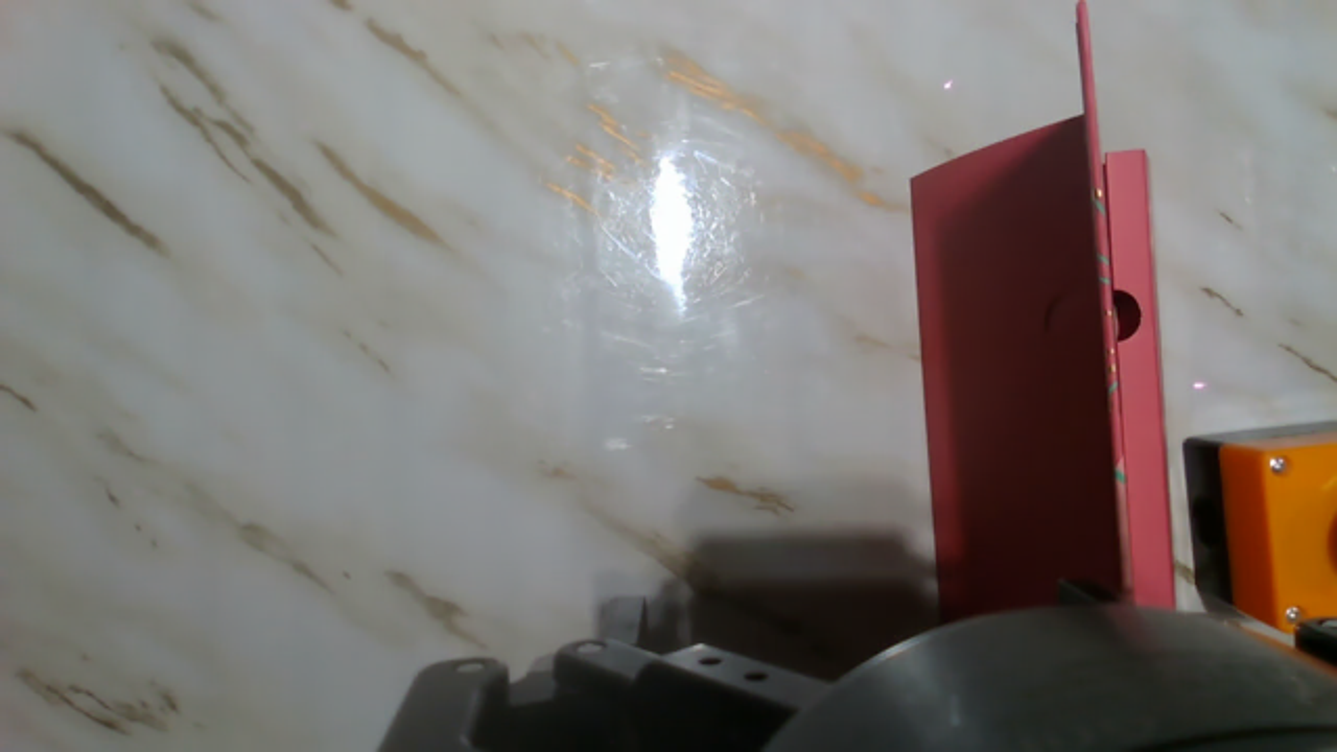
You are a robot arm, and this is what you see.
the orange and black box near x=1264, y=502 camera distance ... 36.6 cm
